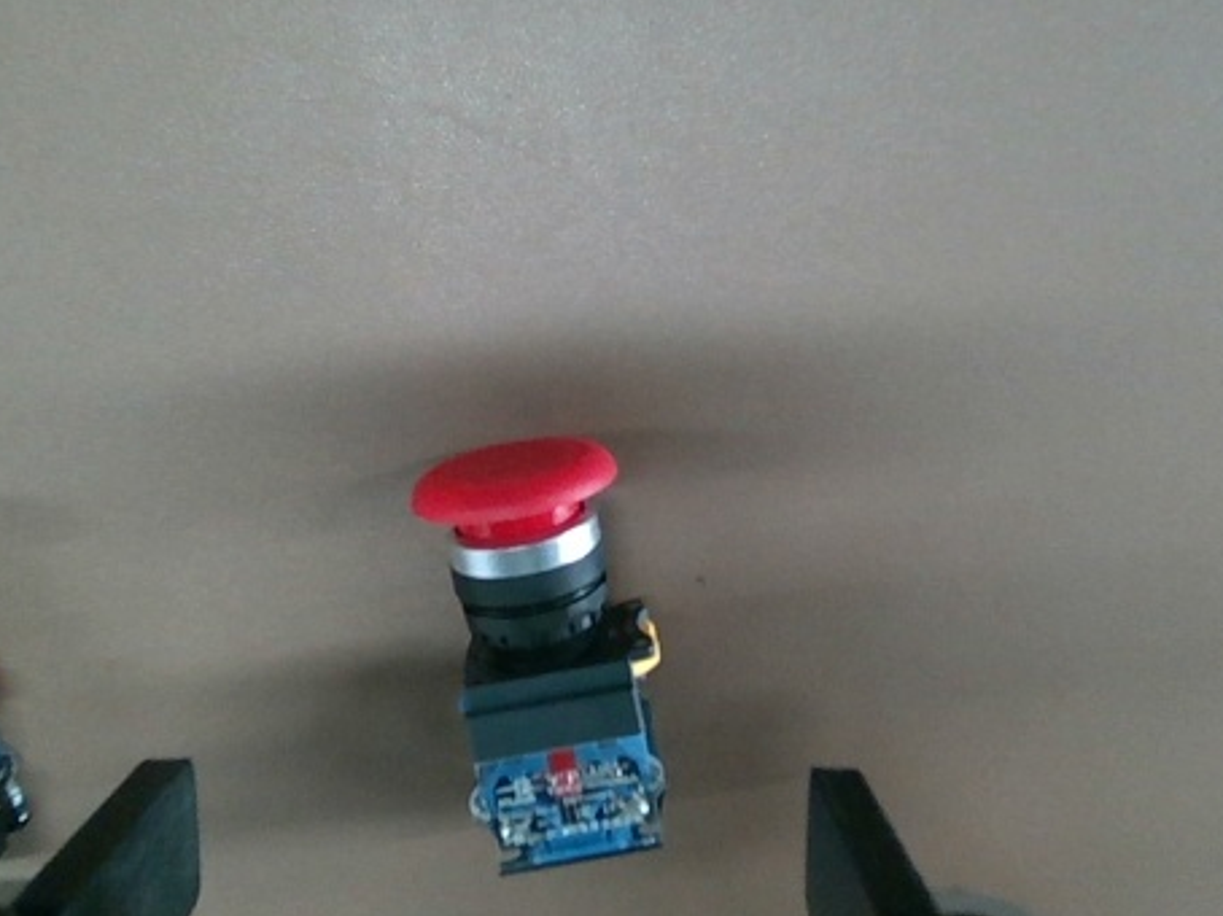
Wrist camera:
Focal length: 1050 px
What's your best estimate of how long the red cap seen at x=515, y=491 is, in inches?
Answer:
Approximately 1.5 inches.
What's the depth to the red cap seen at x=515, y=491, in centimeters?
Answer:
Approximately 18.9 centimeters.
